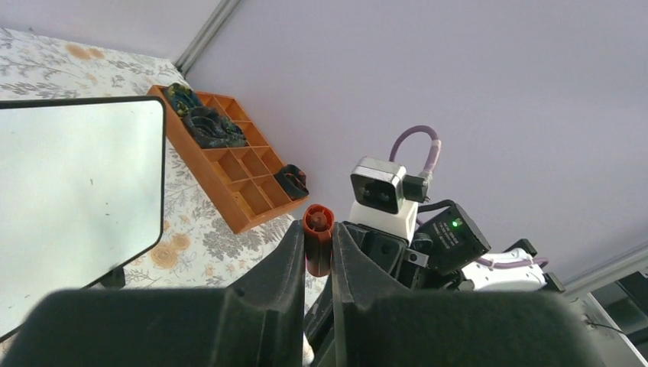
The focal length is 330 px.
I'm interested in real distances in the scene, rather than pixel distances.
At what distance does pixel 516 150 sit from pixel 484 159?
0.07 metres

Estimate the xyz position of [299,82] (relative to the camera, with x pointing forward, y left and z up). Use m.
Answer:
(0.831, 0.065, 0.263)

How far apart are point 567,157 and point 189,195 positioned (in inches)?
29.82

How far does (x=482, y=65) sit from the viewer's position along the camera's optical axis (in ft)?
2.25

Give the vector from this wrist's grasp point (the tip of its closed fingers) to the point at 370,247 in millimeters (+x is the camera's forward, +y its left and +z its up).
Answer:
(119, -39, -30)

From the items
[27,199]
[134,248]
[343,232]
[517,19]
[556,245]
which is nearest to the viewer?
[343,232]

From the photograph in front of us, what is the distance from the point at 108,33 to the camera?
68.4cm

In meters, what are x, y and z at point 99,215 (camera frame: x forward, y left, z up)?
(0.356, 0.247, -0.031)

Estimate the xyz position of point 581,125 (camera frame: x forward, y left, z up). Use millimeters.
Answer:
(648, -511, 124)

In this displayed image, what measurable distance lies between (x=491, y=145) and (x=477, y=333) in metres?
0.77

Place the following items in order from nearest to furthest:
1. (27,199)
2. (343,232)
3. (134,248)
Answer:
(343,232) < (27,199) < (134,248)

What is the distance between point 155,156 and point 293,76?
500 mm

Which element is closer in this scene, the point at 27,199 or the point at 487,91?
the point at 27,199

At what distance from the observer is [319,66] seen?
2.644ft

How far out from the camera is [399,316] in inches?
1.37

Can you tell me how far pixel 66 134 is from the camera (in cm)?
29.7

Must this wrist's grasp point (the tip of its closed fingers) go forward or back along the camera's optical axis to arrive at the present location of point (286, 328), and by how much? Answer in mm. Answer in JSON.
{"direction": "back", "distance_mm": 87}

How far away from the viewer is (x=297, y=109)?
0.85 meters

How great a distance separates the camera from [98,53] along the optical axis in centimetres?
67.3

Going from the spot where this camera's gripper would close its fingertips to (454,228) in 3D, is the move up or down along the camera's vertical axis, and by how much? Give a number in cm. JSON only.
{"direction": "down", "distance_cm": 2.2}

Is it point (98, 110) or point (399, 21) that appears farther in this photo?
point (399, 21)

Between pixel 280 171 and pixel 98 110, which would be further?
pixel 280 171

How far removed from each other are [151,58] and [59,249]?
25.16 inches

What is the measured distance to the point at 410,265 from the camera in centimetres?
27.2

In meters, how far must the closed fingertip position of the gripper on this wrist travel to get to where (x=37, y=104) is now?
0.28

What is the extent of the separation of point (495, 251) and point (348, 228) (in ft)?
2.01

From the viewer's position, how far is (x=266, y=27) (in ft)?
2.72
